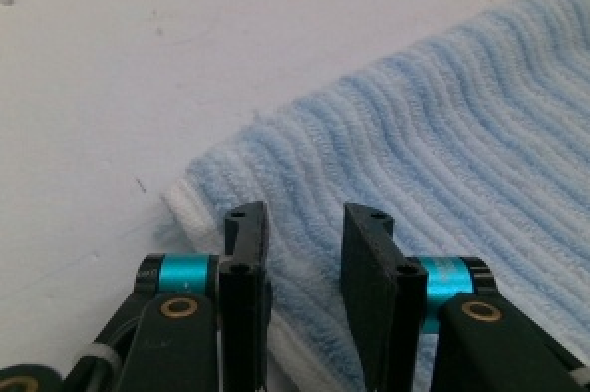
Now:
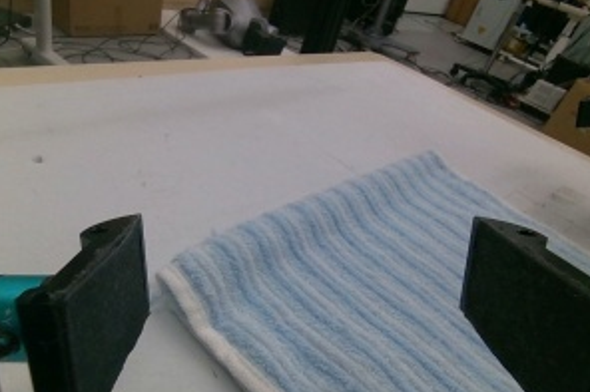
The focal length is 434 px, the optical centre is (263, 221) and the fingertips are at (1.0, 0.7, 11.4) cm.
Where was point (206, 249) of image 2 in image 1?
[242, 153]
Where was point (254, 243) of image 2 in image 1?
[323, 134]
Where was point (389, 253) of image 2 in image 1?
[550, 140]
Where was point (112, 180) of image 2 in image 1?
[114, 28]
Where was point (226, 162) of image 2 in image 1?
out of view
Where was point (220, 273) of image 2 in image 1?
[263, 196]
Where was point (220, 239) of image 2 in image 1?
[267, 130]
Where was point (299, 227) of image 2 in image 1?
[402, 99]
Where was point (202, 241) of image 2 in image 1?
[237, 135]
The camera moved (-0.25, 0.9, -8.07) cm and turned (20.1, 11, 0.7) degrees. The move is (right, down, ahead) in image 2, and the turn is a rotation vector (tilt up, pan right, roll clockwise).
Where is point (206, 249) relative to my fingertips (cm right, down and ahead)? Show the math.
Match in image 1: (242, 153)
Lens distortion: small
Without the rotation = (242, 153) rotated by (-20.1, -11, -0.7) degrees = (155, 308)
Disparity in y = 308 - 249 = 59 px
Pixels from centre = 308 - 221 = 87 px
Depth = (focal length * move down - pixels from centre * move ahead) / disparity = (434 * 0.9 - 87 * (-8.07)) / 59 = (390.6 - (-702.09)) / 59 = 1092.69 / 59 = 18.5 cm
Right of the camera = (x - centre x) * depth / focal length = (206 - 263) * 18.5 / 434 = -2.4 cm
Down from the camera = (y - centre y) * depth / focal length = (249 - 221) * 18.5 / 434 = 1.2 cm
From the fingertips = (right, down, depth) - fingertips = (-2.4, 1.2, 18.5) - (1.0, 0.7, 11.4) = (-3.4, 0.5, 7.1) cm
Between the fingers? no
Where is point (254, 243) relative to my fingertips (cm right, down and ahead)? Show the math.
Match in image 1: (323, 134)
Lens distortion: small
Without the rotation = (323, 134) rotated by (-20.1, -11, -0.7) degrees = (238, 288)
Disparity in y = 288 - 243 = 45 px
Pixels from centre = 288 - 221 = 67 px
Depth = (focal length * move down - pixels from centre * move ahead) / disparity = (434 * 0.9 - 67 * (-8.07)) / 45 = (390.6 - (-540.69)) / 45 = 931.29 / 45 = 20.7 cm
Right of the camera = (x - centre x) * depth / focal length = (254 - 263) * 20.7 / 434 = -0.4 cm
Down from the camera = (y - centre y) * depth / focal length = (243 - 221) * 20.7 / 434 = 1.0 cm
From the fingertips = (right, down, depth) - fingertips = (-0.4, 1.0, 20.7) - (1.0, 0.7, 11.4) = (-1.4, 0.3, 9.3) cm
Between the fingers? no
